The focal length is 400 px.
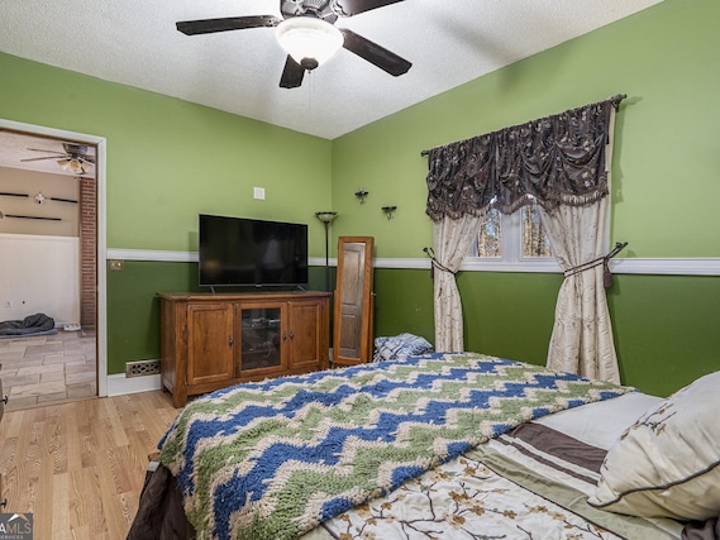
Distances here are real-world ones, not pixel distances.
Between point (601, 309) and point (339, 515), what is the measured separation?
2.24m

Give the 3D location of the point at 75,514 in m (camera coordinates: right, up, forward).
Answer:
(-1.29, -1.11, 1.78)

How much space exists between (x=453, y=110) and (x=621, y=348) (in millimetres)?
2240

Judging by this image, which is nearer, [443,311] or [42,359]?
[443,311]

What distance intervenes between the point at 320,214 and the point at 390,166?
1008mm

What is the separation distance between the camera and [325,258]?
470cm

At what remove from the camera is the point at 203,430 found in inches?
47.8

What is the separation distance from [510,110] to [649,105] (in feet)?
3.00

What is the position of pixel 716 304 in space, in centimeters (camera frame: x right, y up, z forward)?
(188, -18, 210)

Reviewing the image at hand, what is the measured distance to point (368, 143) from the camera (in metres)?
4.25

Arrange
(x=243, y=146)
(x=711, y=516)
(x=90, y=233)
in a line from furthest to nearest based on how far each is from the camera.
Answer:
(x=90, y=233)
(x=243, y=146)
(x=711, y=516)

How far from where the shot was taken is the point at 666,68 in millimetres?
2264

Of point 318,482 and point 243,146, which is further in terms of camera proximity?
point 243,146

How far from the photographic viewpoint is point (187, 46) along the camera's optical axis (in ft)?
9.11

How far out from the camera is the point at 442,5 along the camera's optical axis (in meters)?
2.34

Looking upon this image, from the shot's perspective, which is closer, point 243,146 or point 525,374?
point 525,374

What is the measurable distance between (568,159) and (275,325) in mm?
2678

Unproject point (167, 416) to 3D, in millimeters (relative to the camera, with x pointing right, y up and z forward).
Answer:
(-1430, -1091, 2930)

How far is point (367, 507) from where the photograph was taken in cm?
83

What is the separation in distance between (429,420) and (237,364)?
8.25 feet

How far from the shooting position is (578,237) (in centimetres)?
255

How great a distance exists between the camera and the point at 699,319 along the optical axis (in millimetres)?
2152

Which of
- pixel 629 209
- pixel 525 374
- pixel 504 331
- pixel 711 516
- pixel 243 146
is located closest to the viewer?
pixel 711 516
